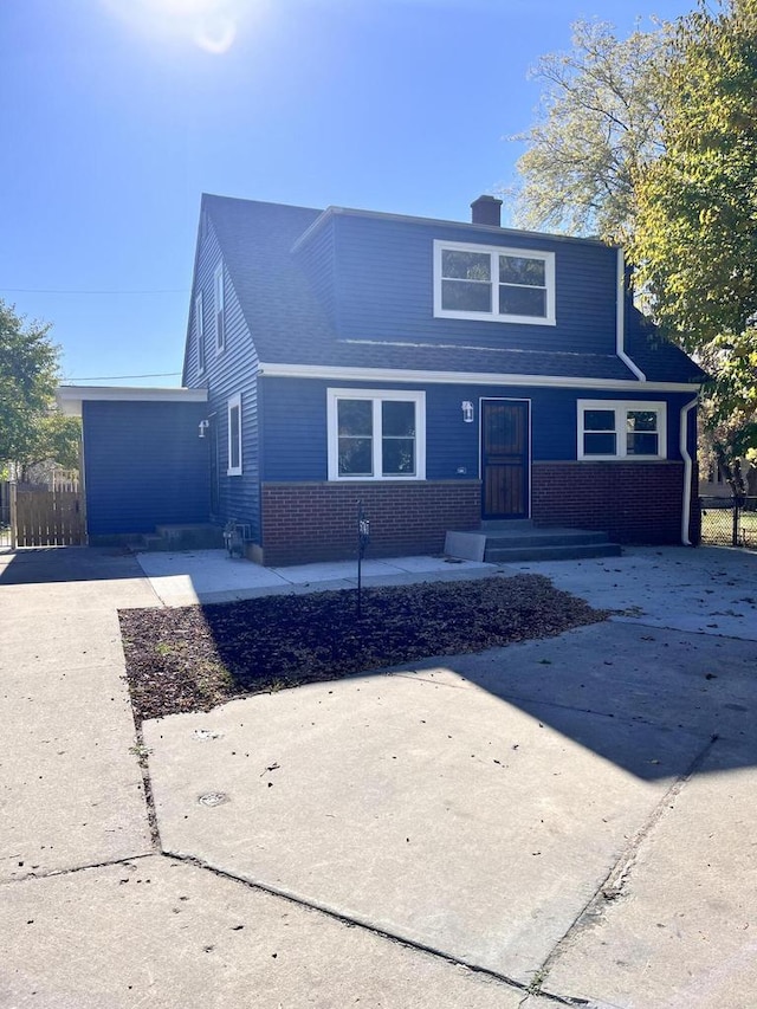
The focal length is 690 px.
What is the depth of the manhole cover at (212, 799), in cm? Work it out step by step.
Edge pixels: (197, 799), (228, 799)
Physical span ≈ 15.1 cm
Span in pixels = 228 - 197 = 31 px
Depth = focal length × physical span / span in pixels = 690 × 15.1 / 31 = 336.1 cm
